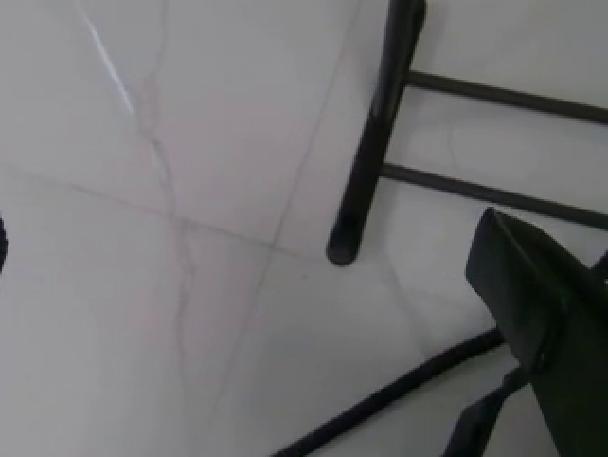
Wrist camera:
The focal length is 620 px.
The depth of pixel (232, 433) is 0.745 m.
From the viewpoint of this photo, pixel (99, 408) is 0.745 m away.
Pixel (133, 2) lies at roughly 0.944 m from the camera.
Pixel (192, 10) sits 0.939 m from the camera.
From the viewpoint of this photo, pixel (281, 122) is 0.878 m away.
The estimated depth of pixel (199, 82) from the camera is 0.897 m.
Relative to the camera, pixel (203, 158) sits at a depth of 0.858 m.
